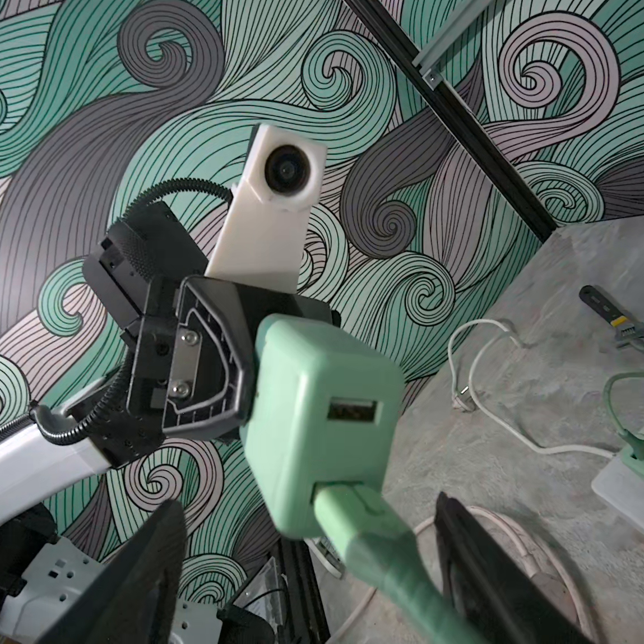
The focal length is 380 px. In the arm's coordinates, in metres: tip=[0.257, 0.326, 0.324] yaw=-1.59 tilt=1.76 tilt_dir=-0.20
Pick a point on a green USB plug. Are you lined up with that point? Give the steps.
Green USB plug: at (344, 504)
Where the gripper would land if lowered straight down: (301, 518)
Error right in the picture ≈ 0.017 m
Error up in the picture ≈ -0.013 m, after correcting for the viewing angle (in raw pixels, the point is above the landing spot)
Picture right, in the arm's axes = (cos(yaw), sin(yaw)) = (cos(-1.59), sin(-1.59)) = (-0.019, -1.000)
Picture up, in the arm's axes = (-sin(yaw), cos(yaw)) = (1.000, -0.019)
Move = error right · picture right + error up · picture up = 0.017 · (-0.019, -1.000) + (-0.013) · (1.000, -0.019) = (-0.013, -0.017) m
New position = tip + move = (0.257, 0.326) + (-0.013, -0.017) = (0.244, 0.309) m
Distance to move = √((-0.013)² + (-0.017)²) = 0.021 m
Lined up (within 0.02 m)? 0.021 ≥ 0.02, so no
